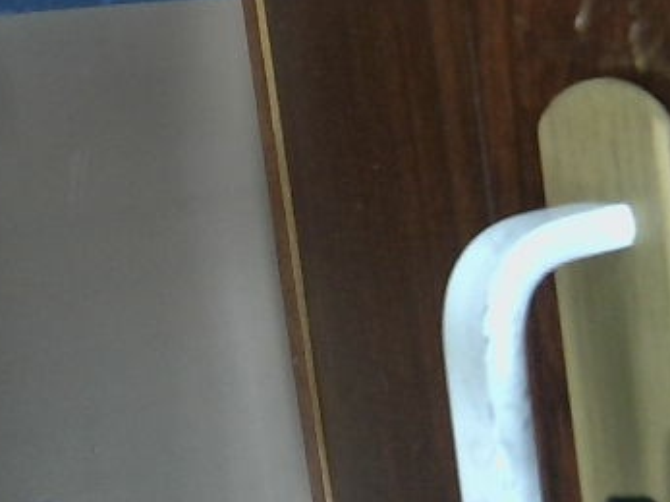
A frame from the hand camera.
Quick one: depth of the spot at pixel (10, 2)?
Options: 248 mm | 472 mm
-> 248 mm
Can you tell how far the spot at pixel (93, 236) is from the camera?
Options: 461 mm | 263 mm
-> 263 mm
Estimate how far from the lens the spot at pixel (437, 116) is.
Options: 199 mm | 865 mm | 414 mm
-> 199 mm
